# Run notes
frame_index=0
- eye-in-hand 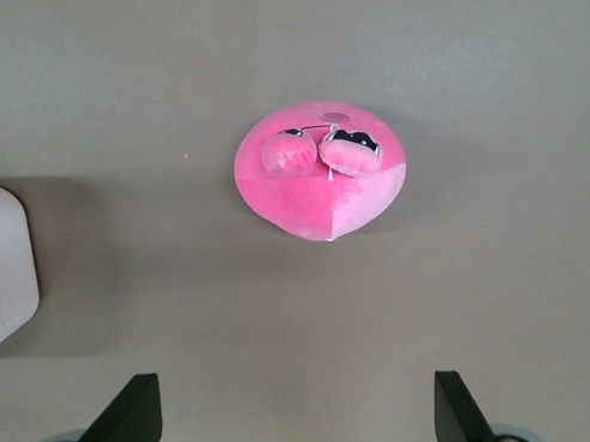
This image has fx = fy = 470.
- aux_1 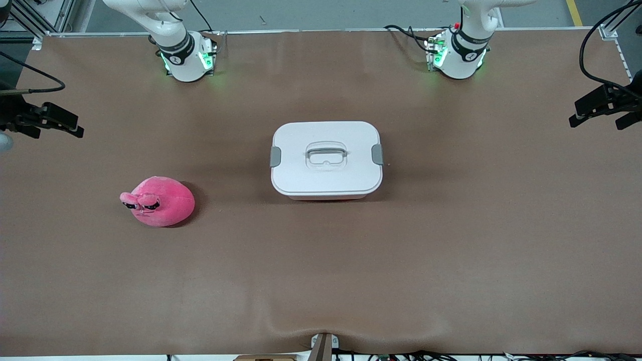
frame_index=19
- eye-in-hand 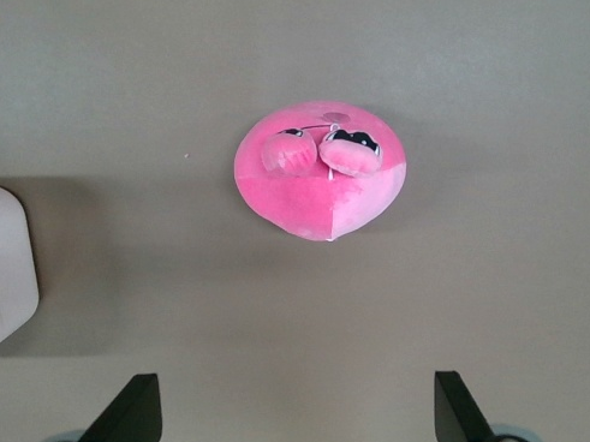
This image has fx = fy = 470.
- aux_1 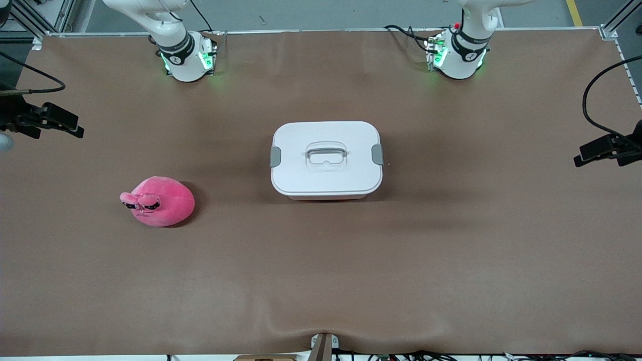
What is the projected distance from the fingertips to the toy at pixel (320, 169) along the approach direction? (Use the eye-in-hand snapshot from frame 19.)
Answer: approximately 274 mm
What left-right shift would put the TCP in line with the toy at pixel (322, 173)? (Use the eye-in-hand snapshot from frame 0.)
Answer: right by 8 mm
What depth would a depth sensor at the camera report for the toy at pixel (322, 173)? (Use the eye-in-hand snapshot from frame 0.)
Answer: approximately 432 mm
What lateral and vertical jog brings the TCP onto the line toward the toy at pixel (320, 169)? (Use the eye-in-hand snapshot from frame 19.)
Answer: right by 6 mm, up by 67 mm
